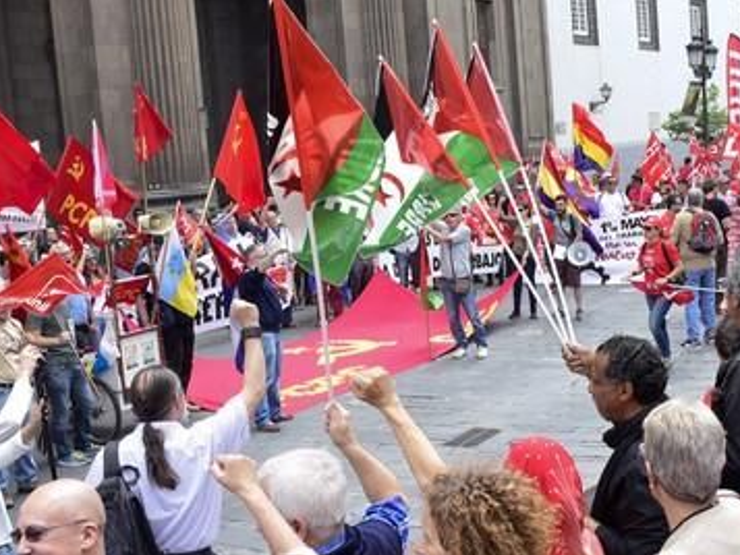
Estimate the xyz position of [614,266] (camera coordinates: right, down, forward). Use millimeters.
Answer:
(3512, -164, 15708)

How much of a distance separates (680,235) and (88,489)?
9.43 meters

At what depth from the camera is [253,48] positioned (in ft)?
83.5

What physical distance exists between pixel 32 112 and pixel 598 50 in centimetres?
2013

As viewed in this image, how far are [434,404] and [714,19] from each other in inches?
1433

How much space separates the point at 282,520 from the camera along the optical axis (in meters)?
2.99

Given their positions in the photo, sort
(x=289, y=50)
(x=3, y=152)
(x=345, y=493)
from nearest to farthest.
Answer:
(x=345, y=493), (x=289, y=50), (x=3, y=152)

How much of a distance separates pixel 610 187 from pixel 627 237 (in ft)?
7.07

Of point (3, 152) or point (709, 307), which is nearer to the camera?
point (3, 152)

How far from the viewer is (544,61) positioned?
2659 centimetres

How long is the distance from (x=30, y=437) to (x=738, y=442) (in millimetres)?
3115

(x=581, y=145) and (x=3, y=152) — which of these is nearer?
(x=3, y=152)

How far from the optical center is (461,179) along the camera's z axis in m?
5.82

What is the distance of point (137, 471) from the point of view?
4276 mm

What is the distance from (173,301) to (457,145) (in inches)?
179

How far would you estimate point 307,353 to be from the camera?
1417cm

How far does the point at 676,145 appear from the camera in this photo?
3873 cm

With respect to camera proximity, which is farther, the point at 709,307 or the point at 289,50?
the point at 709,307

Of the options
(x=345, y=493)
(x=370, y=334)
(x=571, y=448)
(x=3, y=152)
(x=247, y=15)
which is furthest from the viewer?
(x=247, y=15)

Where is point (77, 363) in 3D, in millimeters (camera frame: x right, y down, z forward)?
(-2438, 721, 9265)

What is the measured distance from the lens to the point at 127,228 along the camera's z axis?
502 inches

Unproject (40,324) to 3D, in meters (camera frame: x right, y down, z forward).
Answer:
(-2.70, 0.39, 9.13)

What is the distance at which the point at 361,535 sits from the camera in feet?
10.2
